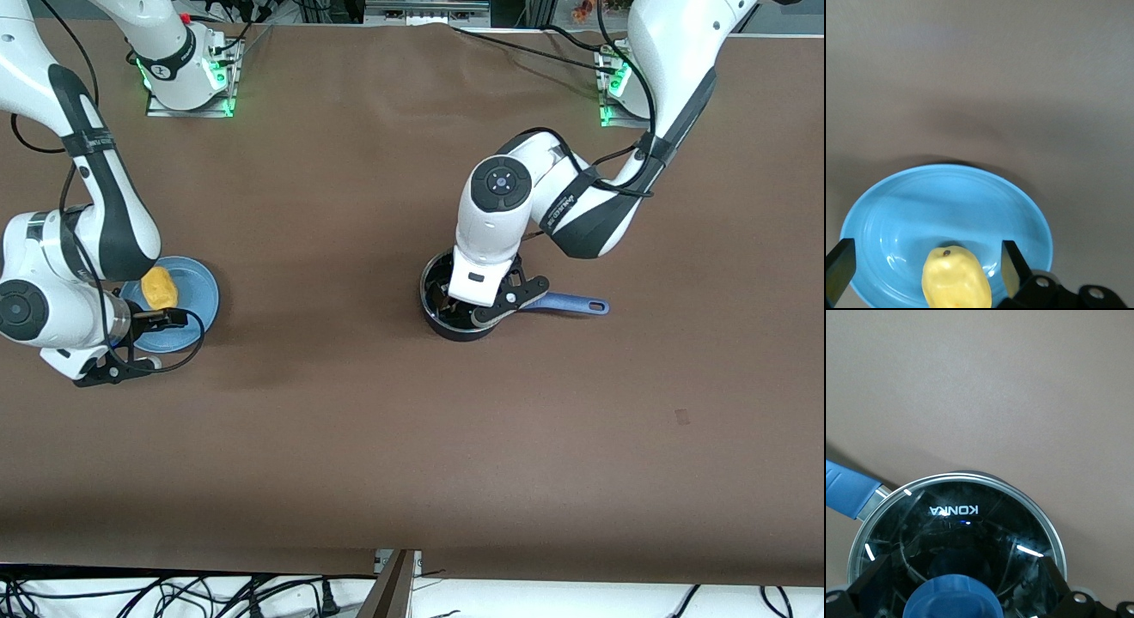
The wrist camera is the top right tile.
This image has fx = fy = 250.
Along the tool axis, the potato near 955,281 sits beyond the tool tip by 1.6 inches.
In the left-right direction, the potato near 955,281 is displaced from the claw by 0.7 inches to the right.
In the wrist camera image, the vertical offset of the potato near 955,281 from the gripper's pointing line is 2.1 inches down.
